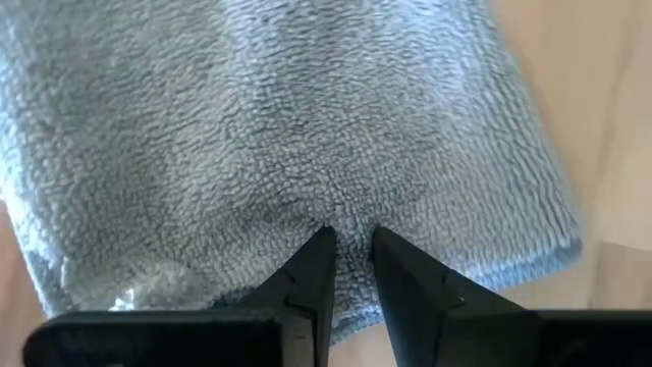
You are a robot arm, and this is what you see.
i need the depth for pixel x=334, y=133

about 0.114 metres

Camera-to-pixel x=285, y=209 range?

about 0.112 metres

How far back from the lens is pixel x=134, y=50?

about 0.110 metres

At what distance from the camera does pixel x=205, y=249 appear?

about 0.108 metres

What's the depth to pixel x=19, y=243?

about 0.103 metres

